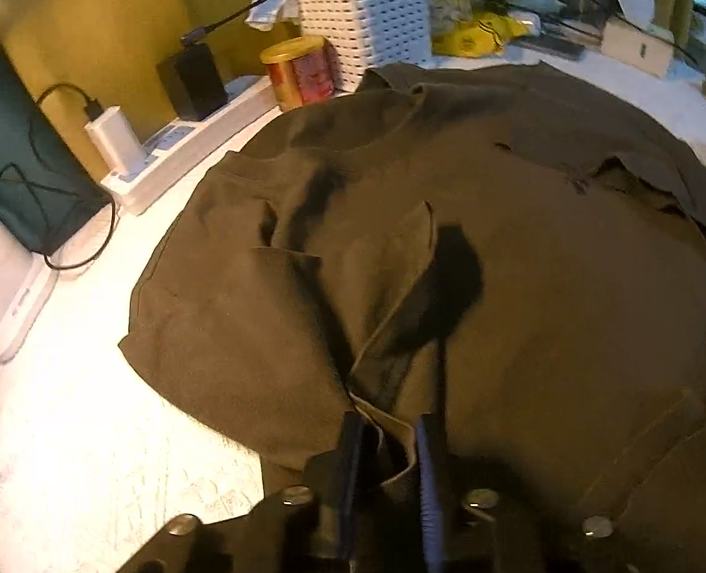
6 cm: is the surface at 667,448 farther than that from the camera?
Yes.

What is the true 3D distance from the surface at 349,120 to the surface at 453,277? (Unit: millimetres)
In the real scene, the surface at 349,120 and the surface at 453,277 are separated by 136 mm, point to point.

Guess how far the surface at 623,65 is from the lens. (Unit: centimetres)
Looking through the camera, the surface at 623,65 is about 31.3 cm away.

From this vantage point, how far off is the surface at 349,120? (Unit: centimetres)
Relative to the camera, the surface at 349,120 sits at a depth of 24.0 cm.

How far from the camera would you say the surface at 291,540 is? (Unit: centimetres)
In this image, the depth of the surface at 291,540 is roughly 6.1 cm.

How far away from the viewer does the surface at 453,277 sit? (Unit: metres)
The range from the camera to the surface at 453,277 is 0.179 m.

